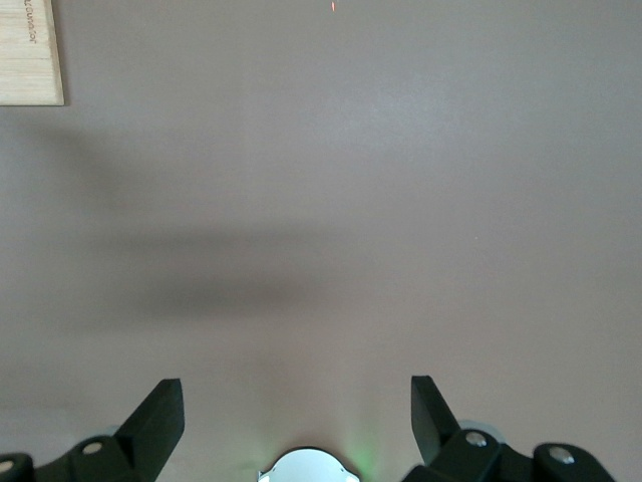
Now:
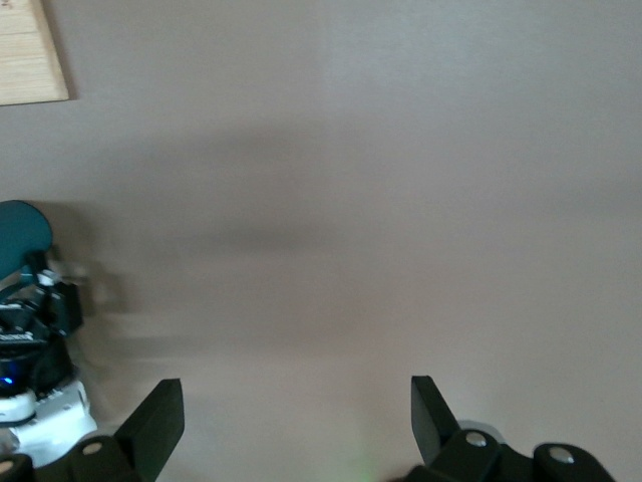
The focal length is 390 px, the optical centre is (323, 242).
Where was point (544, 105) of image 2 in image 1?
[391, 133]
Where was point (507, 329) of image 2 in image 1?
[378, 305]
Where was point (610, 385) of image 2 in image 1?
[464, 360]
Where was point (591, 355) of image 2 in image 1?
[446, 332]
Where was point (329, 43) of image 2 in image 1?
[246, 81]
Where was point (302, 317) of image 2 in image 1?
[219, 284]
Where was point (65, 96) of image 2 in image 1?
[61, 103]
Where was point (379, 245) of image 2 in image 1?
[279, 227]
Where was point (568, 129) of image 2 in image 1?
[409, 150]
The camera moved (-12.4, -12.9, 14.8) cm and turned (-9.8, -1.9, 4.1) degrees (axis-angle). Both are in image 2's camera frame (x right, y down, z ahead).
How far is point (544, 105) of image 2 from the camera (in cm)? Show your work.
Same point in image 1: (391, 133)
Lens distortion: small
With the camera's turn undone = (391, 133) rotated by (9.8, 1.9, -4.1) degrees = (398, 50)
Parallax in x = 398 - 544 = -146 px
Pixels from centre = 398 - 323 = 75 px
Depth = (focal length * move right - pixels from centre * move ahead) / parallax = (390 * (-12.4) - 75 * 14.8) / (-146) = (-4836 - 1110) / (-146) = -5946 / (-146) = 40.7 cm
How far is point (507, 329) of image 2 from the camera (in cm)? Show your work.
Same point in image 1: (378, 305)
Lens distortion: small
With the camera's turn undone = (378, 305) rotated by (9.8, 1.9, -4.1) degrees = (393, 233)
Parallax in x = 393 - 507 = -114 px
Pixels from centre = 393 - 323 = 70 px
Depth = (focal length * move right - pixels from centre * move ahead) / parallax = (390 * (-12.4) - 70 * 14.8) / (-114) = (-4836 - 1036) / (-114) = -5872 / (-114) = 51.5 cm
